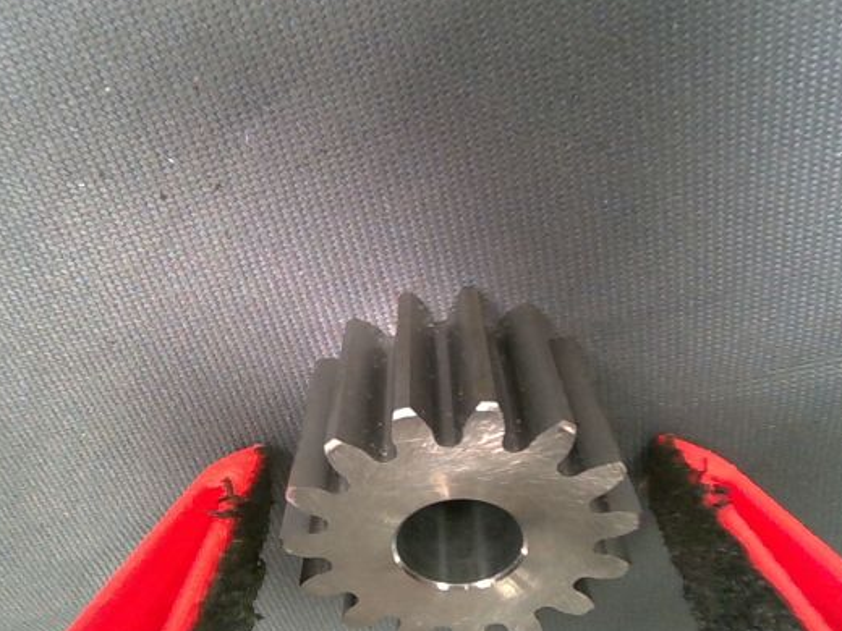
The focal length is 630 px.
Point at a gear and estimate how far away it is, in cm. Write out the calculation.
Pixel: (473, 479)
Edge pixels: (303, 434), (639, 511)
Span in pixels = sqrt((639 - 303)^2 + (511 - 434)^2) = 345 px
Physical span: about 4.3 cm
Depth = focal length * physical span / span in pixels = 630 * 4.3 / 345 = 7.9 cm
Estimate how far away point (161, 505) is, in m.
0.103
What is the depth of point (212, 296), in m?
0.082
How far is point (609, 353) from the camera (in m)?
0.087
